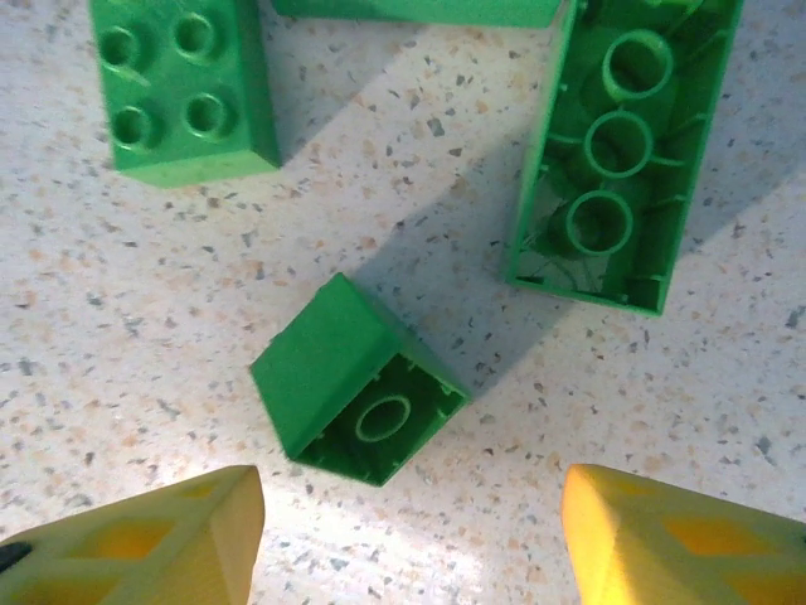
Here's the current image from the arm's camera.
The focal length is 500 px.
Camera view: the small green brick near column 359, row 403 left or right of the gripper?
left
